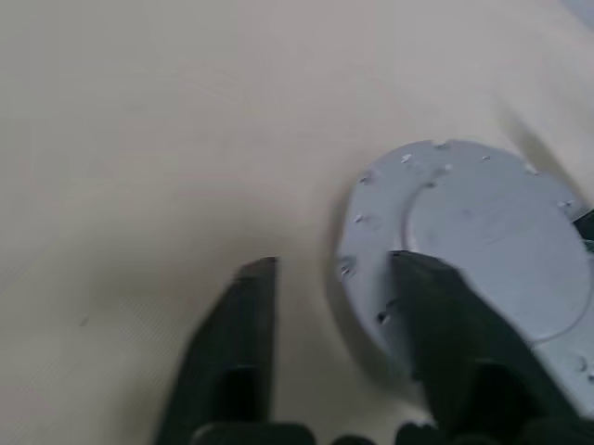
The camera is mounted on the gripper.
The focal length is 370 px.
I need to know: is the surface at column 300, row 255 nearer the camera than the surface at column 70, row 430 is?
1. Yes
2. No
2. No

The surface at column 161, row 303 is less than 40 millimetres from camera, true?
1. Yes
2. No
2. No

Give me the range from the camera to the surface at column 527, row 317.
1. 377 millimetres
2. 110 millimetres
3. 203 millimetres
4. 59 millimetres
2. 110 millimetres

